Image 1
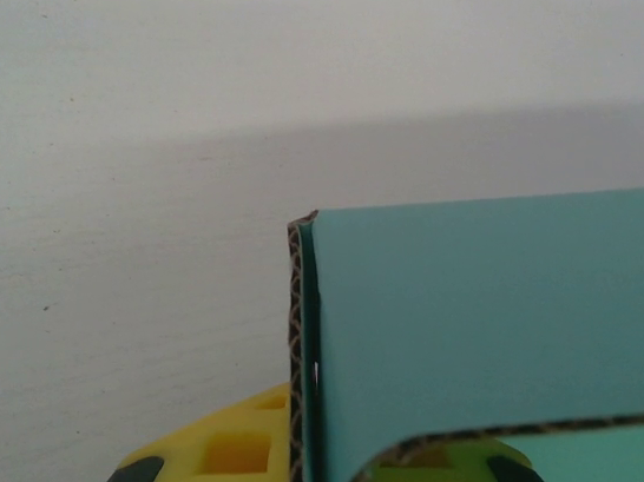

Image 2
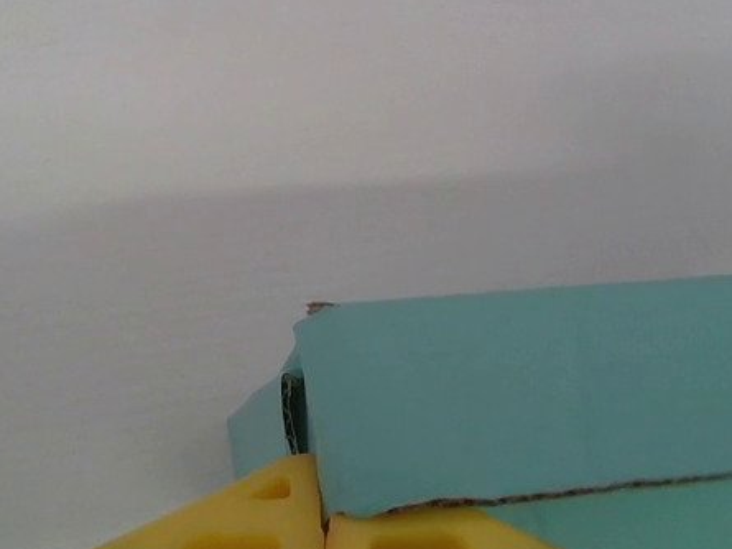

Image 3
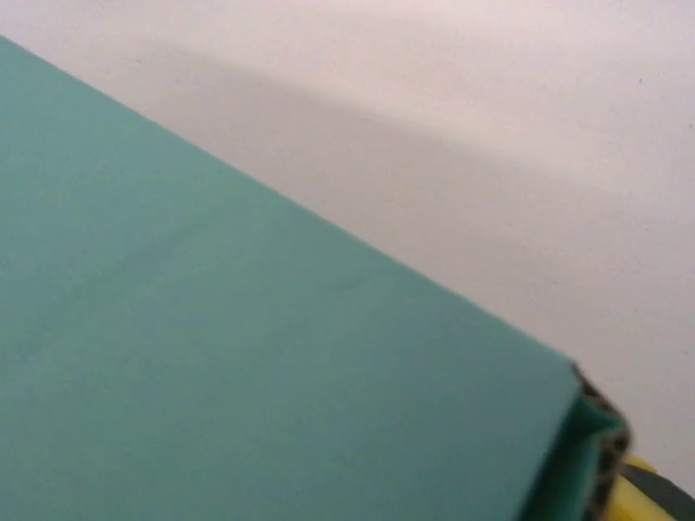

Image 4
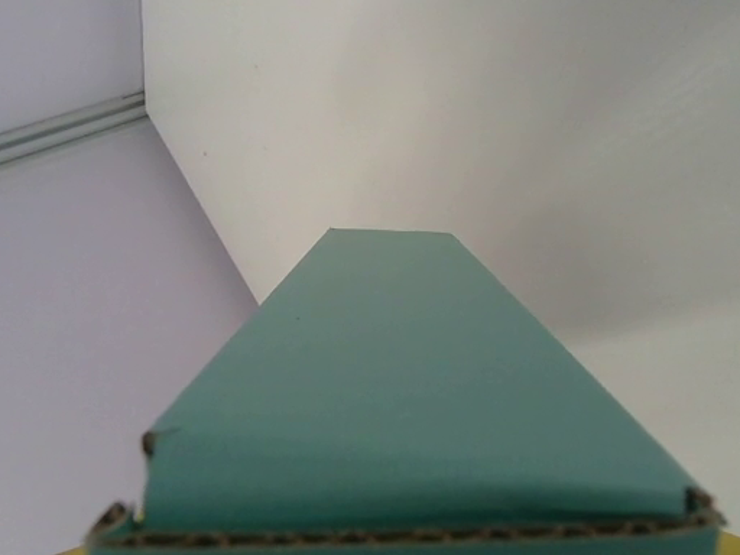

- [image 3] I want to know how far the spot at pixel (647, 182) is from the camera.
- 139mm
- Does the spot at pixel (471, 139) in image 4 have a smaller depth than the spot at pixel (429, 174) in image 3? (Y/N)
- N
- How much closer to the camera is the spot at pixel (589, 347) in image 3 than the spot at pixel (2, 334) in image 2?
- 53mm
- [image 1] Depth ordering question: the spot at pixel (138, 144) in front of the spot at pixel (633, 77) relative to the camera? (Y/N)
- Y
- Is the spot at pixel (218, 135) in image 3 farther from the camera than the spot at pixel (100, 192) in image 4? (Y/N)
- N
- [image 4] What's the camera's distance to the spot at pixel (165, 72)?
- 690mm
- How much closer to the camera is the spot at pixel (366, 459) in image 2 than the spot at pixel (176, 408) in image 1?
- 48mm
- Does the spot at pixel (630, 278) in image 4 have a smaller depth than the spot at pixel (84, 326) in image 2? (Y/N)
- N
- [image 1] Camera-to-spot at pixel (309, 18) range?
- 187mm
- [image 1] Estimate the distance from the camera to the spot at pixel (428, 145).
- 183mm
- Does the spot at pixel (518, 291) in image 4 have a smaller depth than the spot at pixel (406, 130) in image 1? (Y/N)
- N
